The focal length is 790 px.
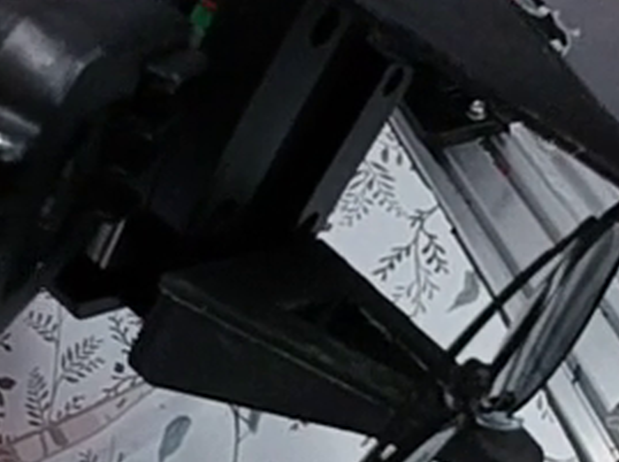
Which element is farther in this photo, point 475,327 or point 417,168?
point 417,168

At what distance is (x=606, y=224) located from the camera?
12.8 centimetres

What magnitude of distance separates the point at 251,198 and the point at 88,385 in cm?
23.6

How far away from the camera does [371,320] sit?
164mm

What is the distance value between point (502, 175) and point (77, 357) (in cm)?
24.3

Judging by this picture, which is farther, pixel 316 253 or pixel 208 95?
pixel 316 253

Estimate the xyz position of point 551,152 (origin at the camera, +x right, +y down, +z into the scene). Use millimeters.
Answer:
(135, -45, 426)

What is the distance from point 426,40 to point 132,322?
0.293 m

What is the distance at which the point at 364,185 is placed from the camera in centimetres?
42.8

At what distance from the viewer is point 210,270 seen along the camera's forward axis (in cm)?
14.4

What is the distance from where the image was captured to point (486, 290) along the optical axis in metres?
0.362

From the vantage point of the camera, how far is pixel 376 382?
0.136 m

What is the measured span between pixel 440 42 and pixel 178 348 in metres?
0.070

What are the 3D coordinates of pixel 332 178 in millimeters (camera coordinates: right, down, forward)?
(5, -12, 174)

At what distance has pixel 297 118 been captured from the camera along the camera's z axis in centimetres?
15.3

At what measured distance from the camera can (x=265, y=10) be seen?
0.125 meters

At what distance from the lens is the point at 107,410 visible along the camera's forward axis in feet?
1.119

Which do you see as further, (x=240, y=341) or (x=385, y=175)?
(x=385, y=175)

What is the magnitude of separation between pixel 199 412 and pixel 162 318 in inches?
8.22

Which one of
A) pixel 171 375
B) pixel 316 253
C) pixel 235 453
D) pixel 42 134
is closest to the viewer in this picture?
pixel 42 134

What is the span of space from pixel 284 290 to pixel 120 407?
0.216m

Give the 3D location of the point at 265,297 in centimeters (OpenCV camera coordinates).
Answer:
(-0.8, 1.2, 14.5)

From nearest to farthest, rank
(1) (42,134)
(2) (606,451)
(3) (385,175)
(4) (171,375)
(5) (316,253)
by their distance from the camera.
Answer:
(1) (42,134) < (4) (171,375) < (5) (316,253) < (2) (606,451) < (3) (385,175)
